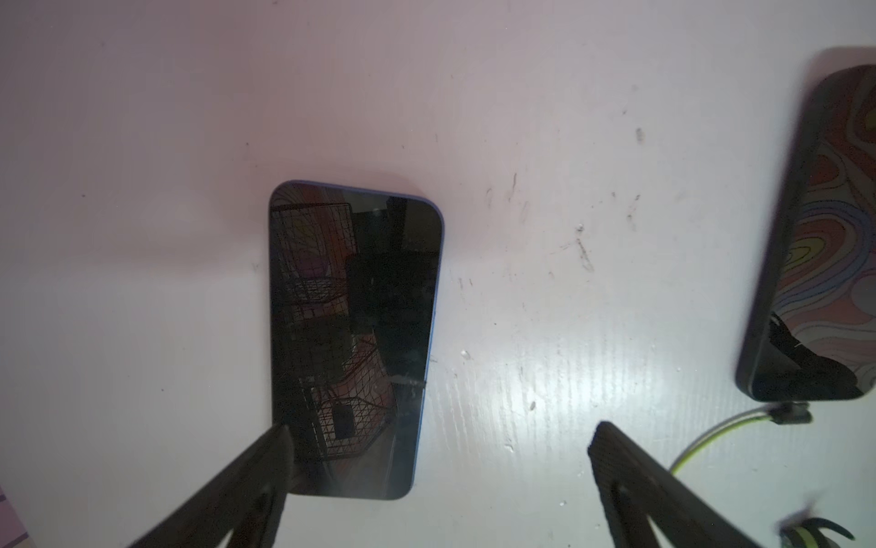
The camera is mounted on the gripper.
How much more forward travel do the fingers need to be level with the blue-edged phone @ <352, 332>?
That'd be 47 millimeters.

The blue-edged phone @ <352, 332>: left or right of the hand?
Going by the photo, left.

